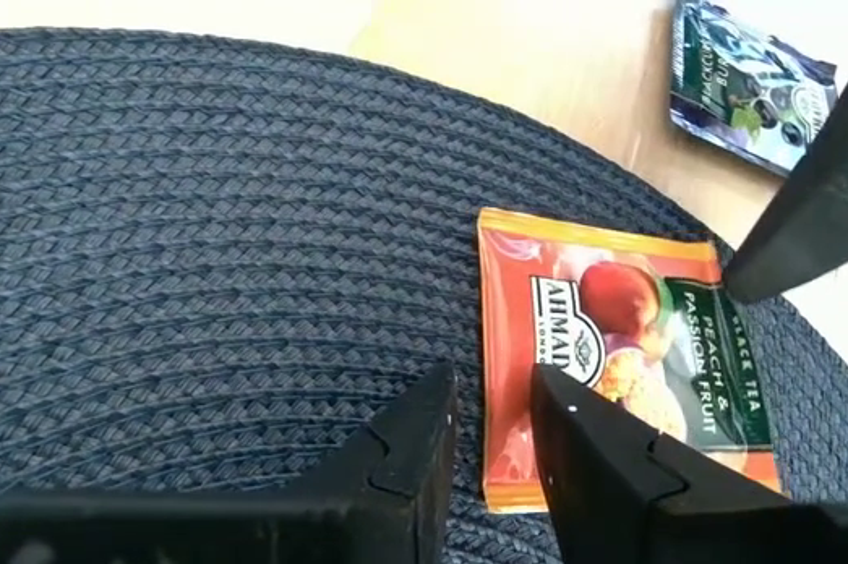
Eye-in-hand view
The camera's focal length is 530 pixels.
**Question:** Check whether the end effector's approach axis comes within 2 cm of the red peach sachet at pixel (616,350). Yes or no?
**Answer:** no

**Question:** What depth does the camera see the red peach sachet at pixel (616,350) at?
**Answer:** approx. 12 cm

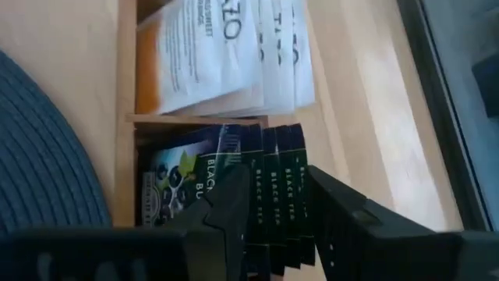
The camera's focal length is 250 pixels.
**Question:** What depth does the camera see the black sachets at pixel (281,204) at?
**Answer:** approx. 11 cm

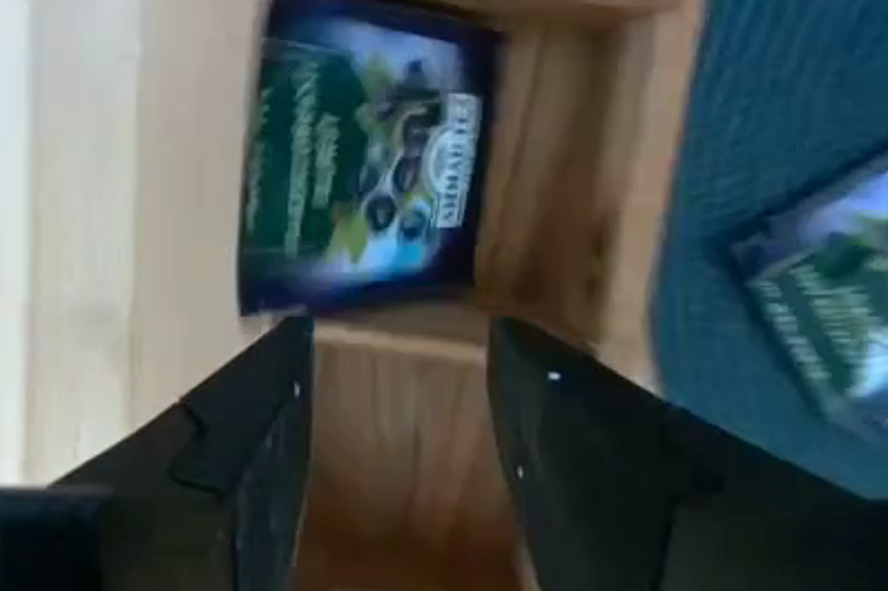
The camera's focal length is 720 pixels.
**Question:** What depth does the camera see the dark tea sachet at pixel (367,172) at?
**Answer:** approx. 16 cm

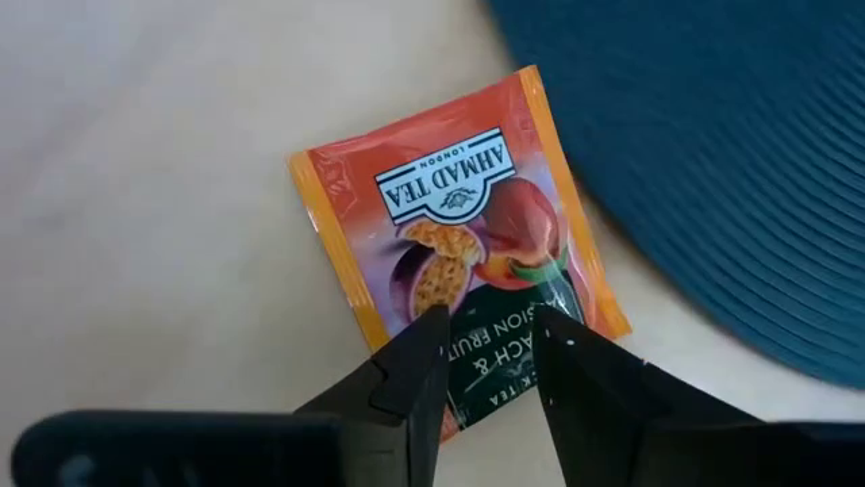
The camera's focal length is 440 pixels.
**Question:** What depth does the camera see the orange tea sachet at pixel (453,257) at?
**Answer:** approx. 11 cm

